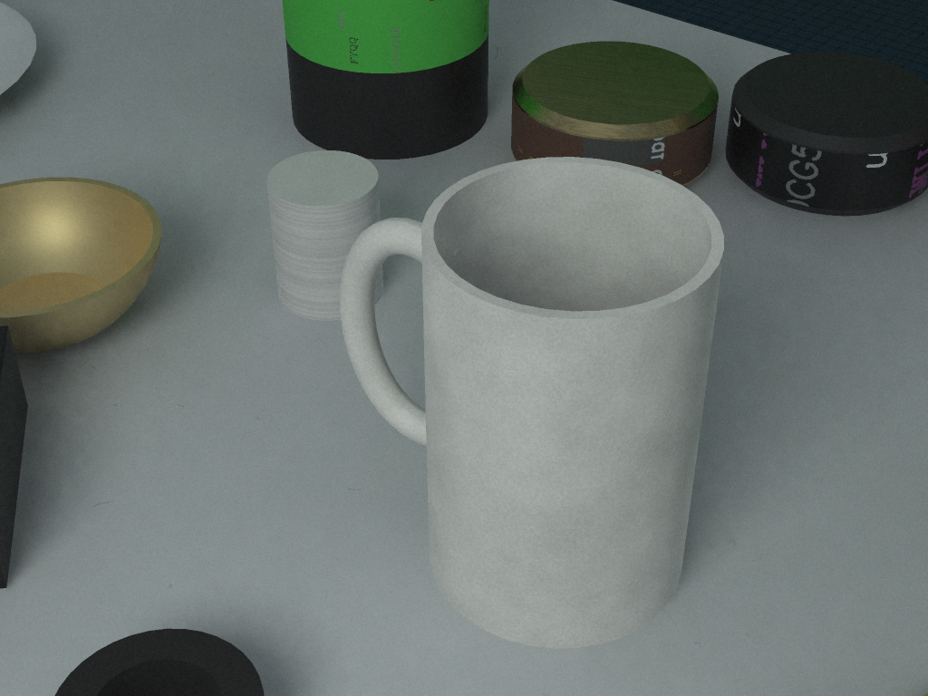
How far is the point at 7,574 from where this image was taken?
0.39 meters

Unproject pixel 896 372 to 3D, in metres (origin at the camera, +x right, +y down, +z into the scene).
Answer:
(0.147, 0.008, 0.470)

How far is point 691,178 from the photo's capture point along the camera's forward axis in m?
0.56

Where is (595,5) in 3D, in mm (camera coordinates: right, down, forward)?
(68, -178, 717)

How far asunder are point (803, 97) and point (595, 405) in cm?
28.1

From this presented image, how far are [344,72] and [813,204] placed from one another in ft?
0.65

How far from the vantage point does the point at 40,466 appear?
0.43 metres

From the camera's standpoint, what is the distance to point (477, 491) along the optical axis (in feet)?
1.15

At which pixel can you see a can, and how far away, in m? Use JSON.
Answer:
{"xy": [830, 133], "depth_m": 0.532}

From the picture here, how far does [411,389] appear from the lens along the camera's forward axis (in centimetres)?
46.3

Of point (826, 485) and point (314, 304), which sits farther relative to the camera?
point (314, 304)

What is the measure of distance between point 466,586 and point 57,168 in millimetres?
305

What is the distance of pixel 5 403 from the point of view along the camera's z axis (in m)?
0.42

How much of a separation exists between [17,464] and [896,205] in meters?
0.35

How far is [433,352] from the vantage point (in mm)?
341

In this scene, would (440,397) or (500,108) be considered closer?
(440,397)

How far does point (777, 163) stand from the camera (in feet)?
1.78

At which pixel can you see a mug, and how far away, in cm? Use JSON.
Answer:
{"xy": [552, 391], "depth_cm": 32.0}

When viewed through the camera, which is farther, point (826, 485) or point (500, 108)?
point (500, 108)
